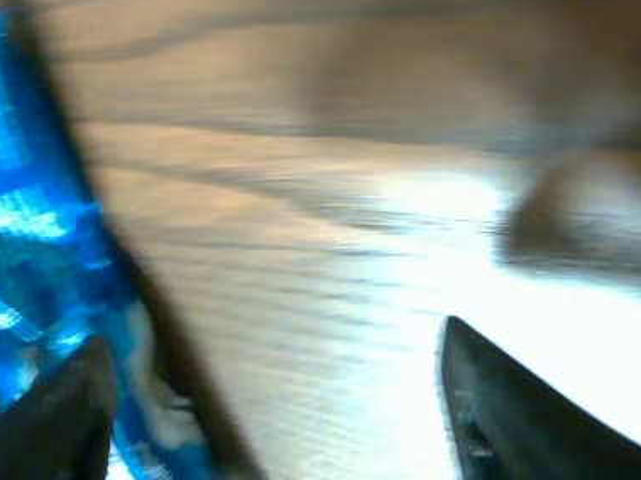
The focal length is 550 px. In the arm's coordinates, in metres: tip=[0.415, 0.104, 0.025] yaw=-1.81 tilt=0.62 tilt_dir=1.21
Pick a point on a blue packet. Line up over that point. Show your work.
Blue packet: pixel (46, 293)
Going straight down, the gripper lands at: (358, 279)
Gap right in the image ≈ -0.089 m
Gap up in the image ≈ -0.026 m
Image right, in the arm's axes = (cos(yaw), sin(yaw)) = (cos(-1.81), sin(-1.81)) = (-0.237, -0.972)
Image up, in the arm's axes = (-sin(yaw), cos(yaw)) = (0.972, -0.237)
Move = gap right × image right + gap up × image up = -0.089 × (-0.237, -0.972) + (-0.026) × (0.972, -0.237) = (-0.004, 0.093) m
Goal = tip + move = (0.415, 0.104) + (-0.004, 0.093) = (0.411, 0.197) m
Distance to move = √((-0.004)² + 0.093²) = 0.093 m
Lined up before the move (within 0.02 m)? 0.093 ≥ 0.02, so no
